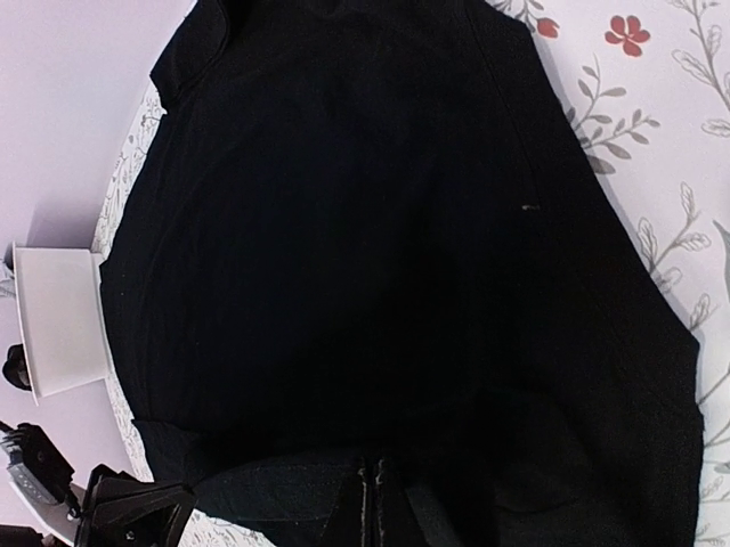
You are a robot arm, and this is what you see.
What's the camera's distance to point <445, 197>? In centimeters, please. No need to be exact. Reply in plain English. Point <445, 197> has a depth from the camera of 15 cm.
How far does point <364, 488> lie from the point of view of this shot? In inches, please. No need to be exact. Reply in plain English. Point <364, 488> lies at roughly 3 in from the camera.
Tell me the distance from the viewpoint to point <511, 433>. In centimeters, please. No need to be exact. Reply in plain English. Measured from the camera, point <511, 433> is 13 cm away.
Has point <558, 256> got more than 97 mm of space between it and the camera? yes
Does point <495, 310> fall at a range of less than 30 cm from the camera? yes
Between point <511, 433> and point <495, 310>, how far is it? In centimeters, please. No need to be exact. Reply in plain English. The straight-line distance between point <495, 310> and point <511, 433> is 5 cm.
